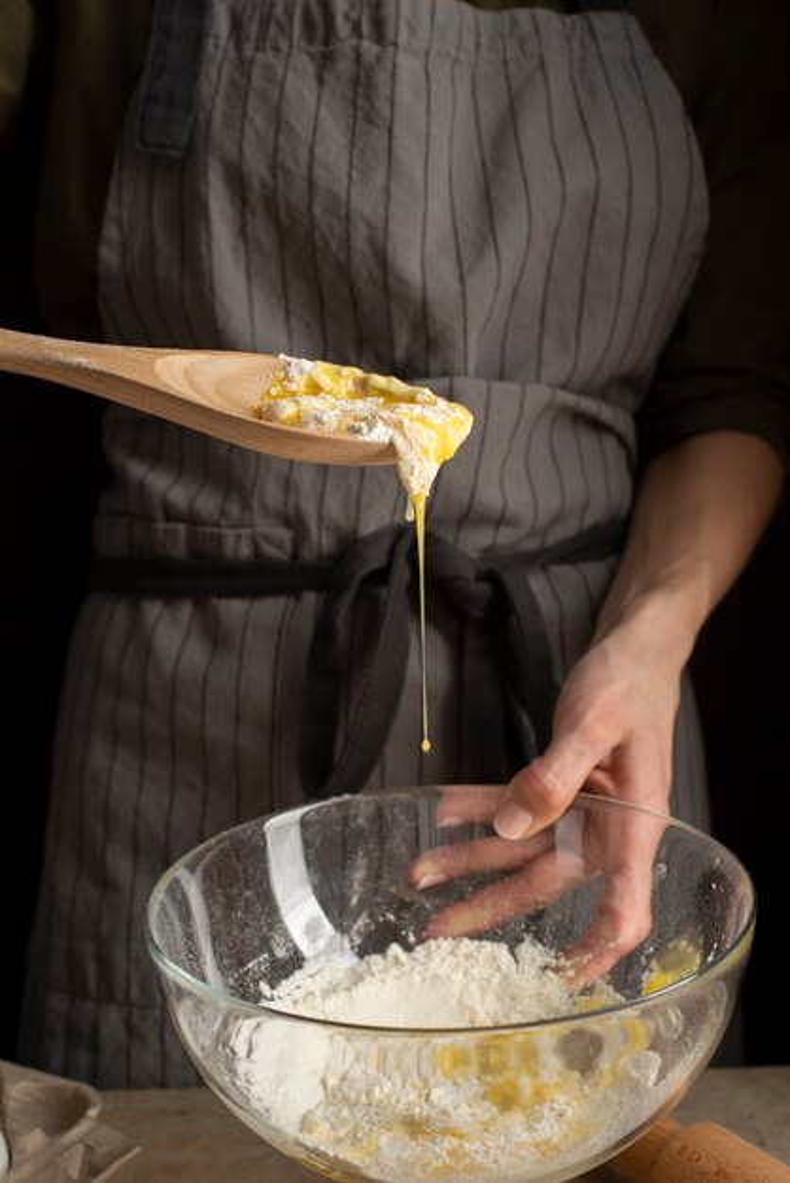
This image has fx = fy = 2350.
hey which is further back, the spot at (138, 660) or the glass bowl rim @ (496, 1028)
the spot at (138, 660)
From the camera, how far is the spot at (450, 137) in centimetres?
about 119.5 cm
how far between the glass bowl rim @ (496, 1028) and the spot at (33, 350)
Use centimetres.
about 34.4 cm
The spot at (67, 354) and the spot at (450, 137): distance in centimetres?
about 29.7 cm
depth from camera for the spot at (33, 350)
Use centimetres.
about 97.9 cm
Say the depth of the spot at (67, 354). Use centimetres.
about 98.8 cm
